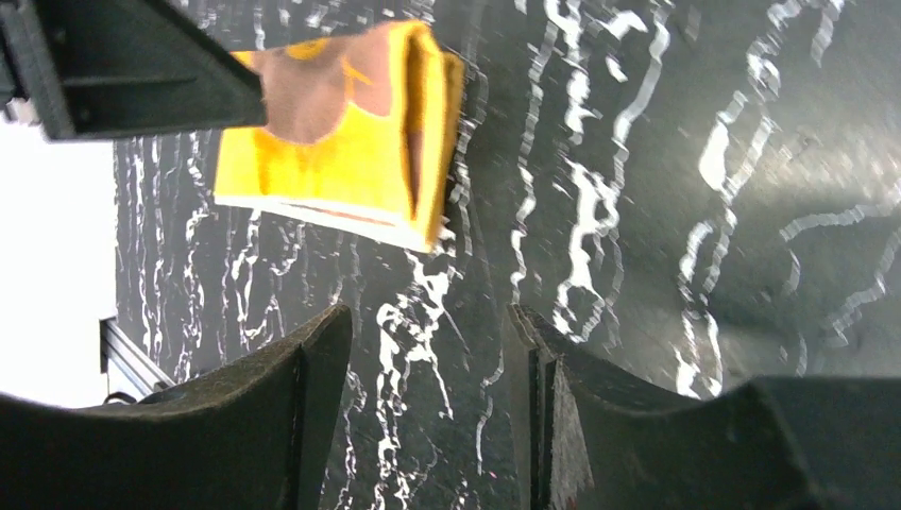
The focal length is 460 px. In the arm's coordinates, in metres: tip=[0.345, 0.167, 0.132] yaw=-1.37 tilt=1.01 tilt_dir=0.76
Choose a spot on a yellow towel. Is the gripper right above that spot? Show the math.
Yellow towel: pixel (342, 165)
Going straight down, the gripper lands at: (578, 279)
Gap right in the image ≈ -0.163 m
Gap up in the image ≈ 0.071 m
Image right, in the arm's axes = (cos(yaw), sin(yaw)) = (cos(-1.37), sin(-1.37)) = (0.199, -0.980)
Image up, in the arm's axes = (-sin(yaw), cos(yaw)) = (0.980, 0.199)
Move = gap right × image right + gap up × image up = -0.163 × (0.199, -0.980) + 0.071 × (0.980, 0.199) = (0.037, 0.174) m
Target = tip + move = (0.345, 0.167) + (0.037, 0.174) = (0.382, 0.341) m
Length of the move = √(0.037² + 0.174²) = 0.178 m
Lined up (within 0.02 m)? 0.178 ≥ 0.02, so no
